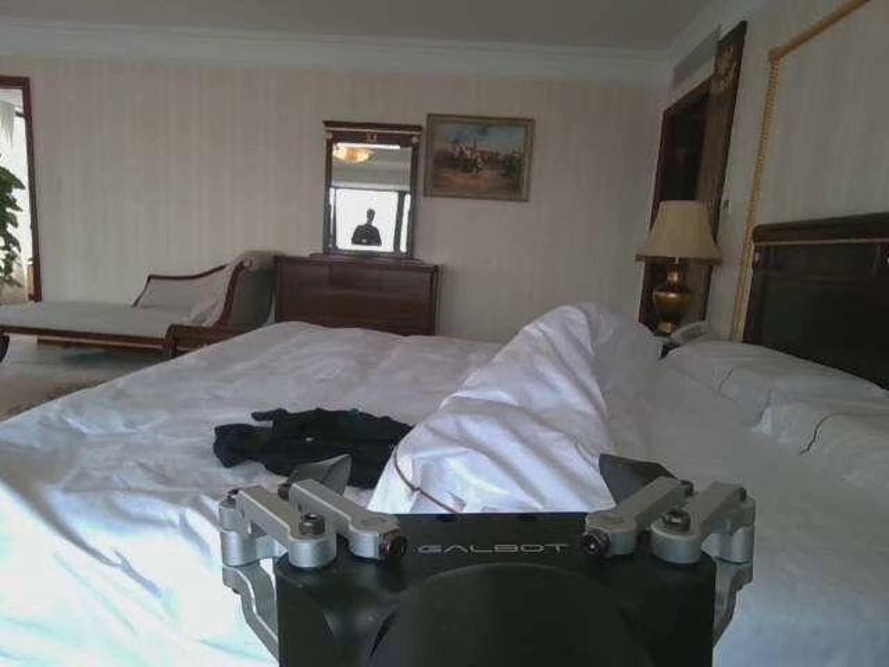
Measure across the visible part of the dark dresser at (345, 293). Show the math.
True size ≈ 115.1 cm
Endpoints: (275, 289), (437, 299)
Apparent size = sqrt((437 - 275)^2 + (299 - 289)^2) = 162 px
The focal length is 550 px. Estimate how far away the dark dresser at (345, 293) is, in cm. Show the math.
Distance = focal length * true size / apparent size = 550 * 115.1 / 162 = 390.8 cm
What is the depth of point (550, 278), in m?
4.244
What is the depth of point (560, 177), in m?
4.125
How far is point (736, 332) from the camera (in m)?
2.632
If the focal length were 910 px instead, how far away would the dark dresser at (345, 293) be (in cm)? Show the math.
Distance = focal length * true size / apparent size = 910 * 115.1 / 162 = 646.5 cm
